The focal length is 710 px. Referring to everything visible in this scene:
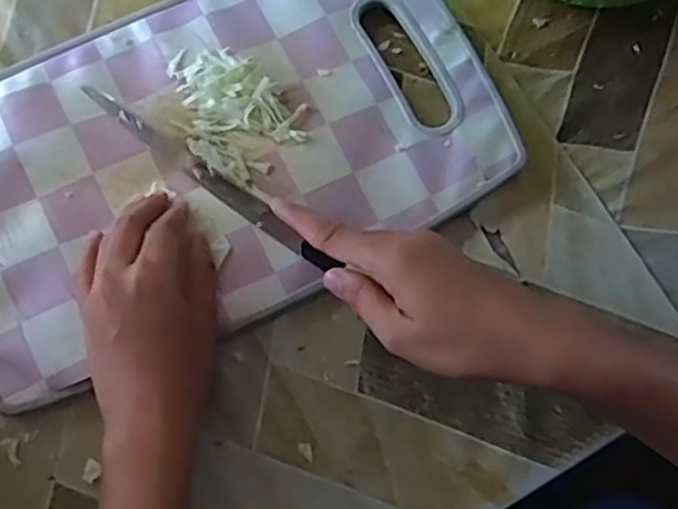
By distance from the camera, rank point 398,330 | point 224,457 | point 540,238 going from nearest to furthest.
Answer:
1. point 398,330
2. point 224,457
3. point 540,238

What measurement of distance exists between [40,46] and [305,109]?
187mm

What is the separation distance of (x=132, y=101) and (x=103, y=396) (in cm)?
19.4

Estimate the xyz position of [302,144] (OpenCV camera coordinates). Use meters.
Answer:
(-0.022, -0.068, 0.449)

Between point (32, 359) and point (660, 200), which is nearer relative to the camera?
point (32, 359)

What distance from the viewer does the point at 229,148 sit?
0.453 m

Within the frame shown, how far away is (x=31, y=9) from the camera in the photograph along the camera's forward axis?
0.501 metres

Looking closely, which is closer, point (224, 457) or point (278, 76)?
point (224, 457)

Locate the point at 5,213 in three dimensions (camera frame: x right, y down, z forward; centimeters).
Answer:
(-20.0, -2.4, 43.8)

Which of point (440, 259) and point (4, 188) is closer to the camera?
point (440, 259)

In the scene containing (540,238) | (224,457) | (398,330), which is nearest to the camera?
(398,330)

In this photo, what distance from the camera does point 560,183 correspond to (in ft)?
1.512

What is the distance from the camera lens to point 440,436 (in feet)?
1.341

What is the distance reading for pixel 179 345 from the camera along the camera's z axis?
37.2 cm

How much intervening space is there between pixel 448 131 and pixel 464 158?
0.85 inches

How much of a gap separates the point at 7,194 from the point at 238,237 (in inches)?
5.58

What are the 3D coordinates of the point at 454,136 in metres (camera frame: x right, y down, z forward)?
(0.075, -0.075, 0.454)

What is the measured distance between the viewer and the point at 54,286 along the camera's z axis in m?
0.419

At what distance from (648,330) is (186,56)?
340mm

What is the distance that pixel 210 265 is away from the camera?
1.372 ft

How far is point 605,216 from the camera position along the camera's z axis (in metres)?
0.453

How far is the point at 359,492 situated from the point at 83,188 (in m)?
0.247

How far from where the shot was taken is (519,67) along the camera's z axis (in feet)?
1.587
